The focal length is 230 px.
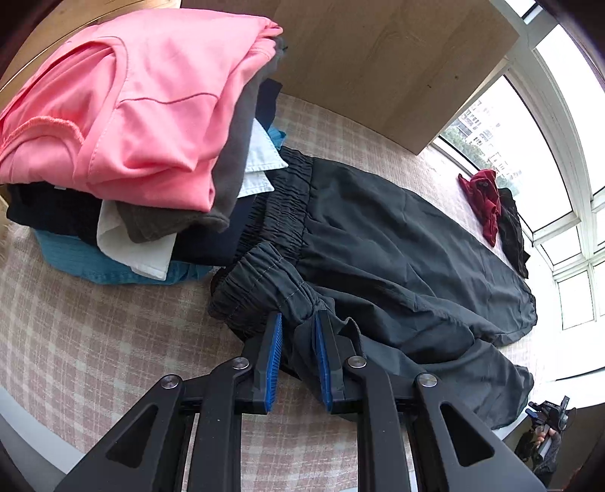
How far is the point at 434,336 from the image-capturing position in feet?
0.811

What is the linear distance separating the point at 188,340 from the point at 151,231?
0.422 ft

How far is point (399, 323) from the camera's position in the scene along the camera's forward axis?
0.248 metres

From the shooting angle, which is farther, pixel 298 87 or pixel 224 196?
pixel 298 87

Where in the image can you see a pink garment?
[132,106]

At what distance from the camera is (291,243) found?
0.234 metres

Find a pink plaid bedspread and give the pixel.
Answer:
(94,340)

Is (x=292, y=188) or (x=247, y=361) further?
(x=292, y=188)

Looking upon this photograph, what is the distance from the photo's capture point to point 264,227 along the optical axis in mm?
227

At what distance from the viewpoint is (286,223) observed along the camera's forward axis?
0.789ft

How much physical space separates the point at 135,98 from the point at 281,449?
0.296 meters

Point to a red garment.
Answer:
(483, 200)

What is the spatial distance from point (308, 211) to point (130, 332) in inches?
9.06

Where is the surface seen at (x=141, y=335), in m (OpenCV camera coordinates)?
(-0.148, 0.074, 0.174)

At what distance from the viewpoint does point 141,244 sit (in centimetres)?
11.2

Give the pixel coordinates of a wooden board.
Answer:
(378, 56)

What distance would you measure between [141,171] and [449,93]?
52.9 cm

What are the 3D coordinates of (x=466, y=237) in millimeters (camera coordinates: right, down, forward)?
(348, -40, 392)

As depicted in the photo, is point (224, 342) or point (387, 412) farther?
point (224, 342)

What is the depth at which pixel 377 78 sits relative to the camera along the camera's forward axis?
0.328 metres

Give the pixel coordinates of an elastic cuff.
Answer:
(261,280)

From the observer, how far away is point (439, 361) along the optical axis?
250 mm
